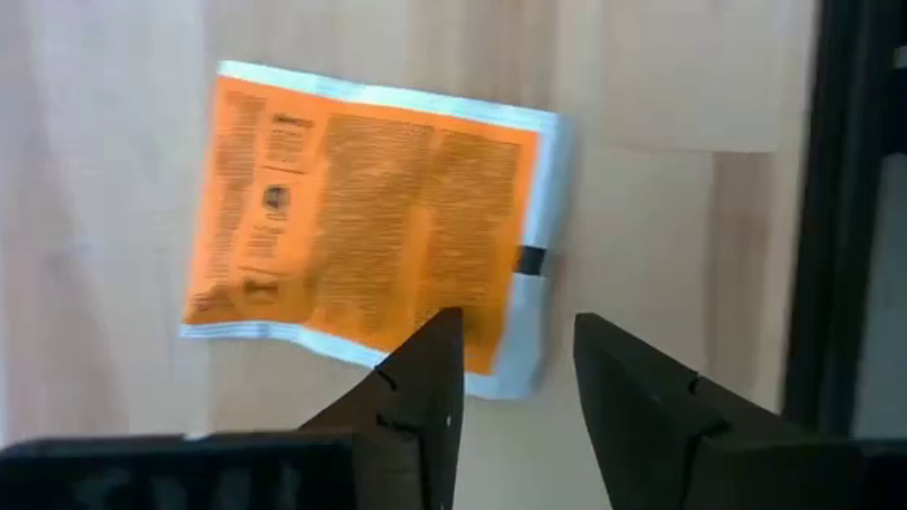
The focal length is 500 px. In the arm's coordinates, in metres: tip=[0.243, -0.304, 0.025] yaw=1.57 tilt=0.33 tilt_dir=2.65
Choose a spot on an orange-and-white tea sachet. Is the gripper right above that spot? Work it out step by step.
Orange-and-white tea sachet: pixel (368, 227)
Going straight down, the gripper lands at: (516, 322)
Error right in the picture ≈ -0.034 m
Error up in the picture ≈ 0.023 m
Picture right, in the arm's axes = (cos(yaw), sin(yaw)) = (cos(1.57), sin(1.57)) = (0.001, 1.000)
Picture up, in the arm's axes = (-sin(yaw), cos(yaw)) = (-1.000, 0.001)
Move = error right * picture right + error up * picture up = -0.034 * (0.001, 1.000) + 0.023 * (-1.000, 0.001) = (-0.023, -0.034) m
New position = tip + move = (0.243, -0.304) + (-0.023, -0.034) = (0.220, -0.338) m
Distance to move = sqrt((-0.023)^2 + (-0.034)^2) = 0.041 m
Lined up (within 0.02 m)? 0.041 >= 0.02, so no
